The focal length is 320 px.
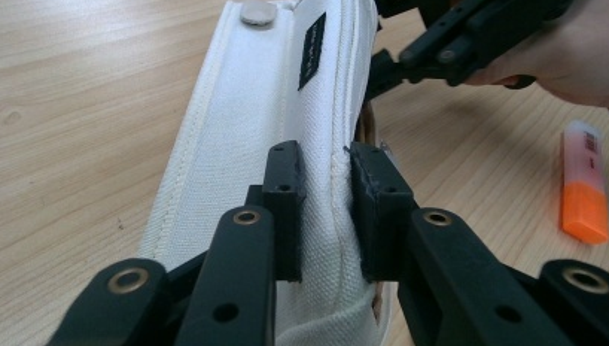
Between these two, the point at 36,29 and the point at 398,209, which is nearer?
the point at 398,209

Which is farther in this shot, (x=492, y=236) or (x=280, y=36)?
(x=280, y=36)

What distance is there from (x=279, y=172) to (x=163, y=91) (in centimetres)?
15.2

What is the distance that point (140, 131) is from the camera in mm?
188

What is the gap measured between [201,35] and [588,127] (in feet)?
1.059

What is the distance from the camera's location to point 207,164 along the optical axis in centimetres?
18.0

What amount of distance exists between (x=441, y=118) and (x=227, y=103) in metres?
0.165

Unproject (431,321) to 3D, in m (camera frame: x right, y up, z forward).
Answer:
(0.027, -0.032, 0.069)

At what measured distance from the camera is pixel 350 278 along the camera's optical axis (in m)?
0.089

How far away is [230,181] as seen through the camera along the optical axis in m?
0.177

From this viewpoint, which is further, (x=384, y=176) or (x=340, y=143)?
(x=340, y=143)

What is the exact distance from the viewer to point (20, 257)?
141mm

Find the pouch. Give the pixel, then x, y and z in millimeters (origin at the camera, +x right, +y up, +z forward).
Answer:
(241, 123), at (-38, 30, 197)

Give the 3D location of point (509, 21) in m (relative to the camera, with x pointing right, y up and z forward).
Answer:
(0.097, 0.072, 0.152)

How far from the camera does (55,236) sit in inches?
5.85

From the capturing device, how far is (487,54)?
0.161 m

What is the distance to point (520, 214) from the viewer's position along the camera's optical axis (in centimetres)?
22.0

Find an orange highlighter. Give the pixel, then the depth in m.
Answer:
(584, 197), 0.221 m

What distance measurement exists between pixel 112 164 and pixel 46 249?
1.97 inches
